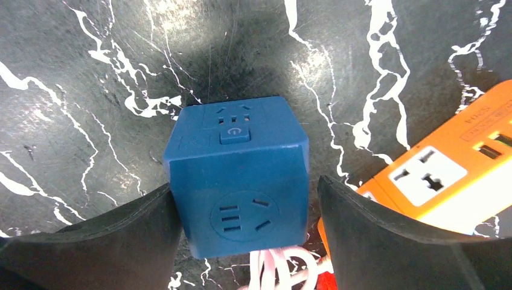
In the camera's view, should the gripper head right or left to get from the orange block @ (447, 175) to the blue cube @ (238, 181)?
Left
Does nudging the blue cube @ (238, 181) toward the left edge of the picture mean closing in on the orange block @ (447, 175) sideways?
No
